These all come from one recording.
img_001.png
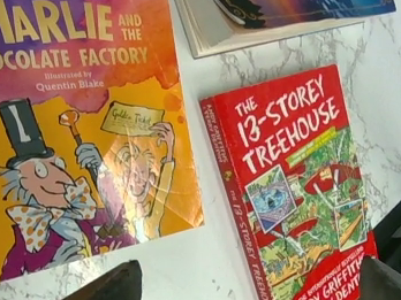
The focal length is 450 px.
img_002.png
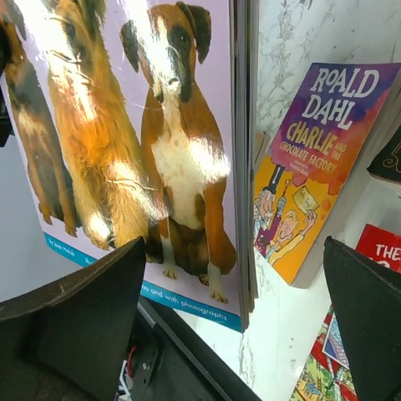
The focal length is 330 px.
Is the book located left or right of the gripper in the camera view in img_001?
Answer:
right
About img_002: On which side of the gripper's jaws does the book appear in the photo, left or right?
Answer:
right
